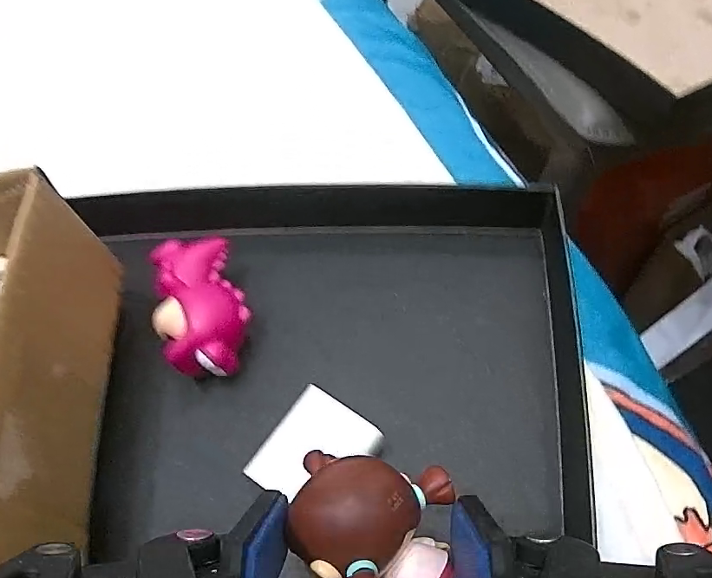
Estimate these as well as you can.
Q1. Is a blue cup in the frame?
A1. no

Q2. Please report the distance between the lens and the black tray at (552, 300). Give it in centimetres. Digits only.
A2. 28.9

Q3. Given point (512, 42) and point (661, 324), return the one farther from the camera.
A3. point (661, 324)

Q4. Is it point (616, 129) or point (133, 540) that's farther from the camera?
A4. point (616, 129)

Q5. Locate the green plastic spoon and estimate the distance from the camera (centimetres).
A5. no green plastic spoon visible

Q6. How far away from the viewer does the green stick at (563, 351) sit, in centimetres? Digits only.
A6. no green stick in view

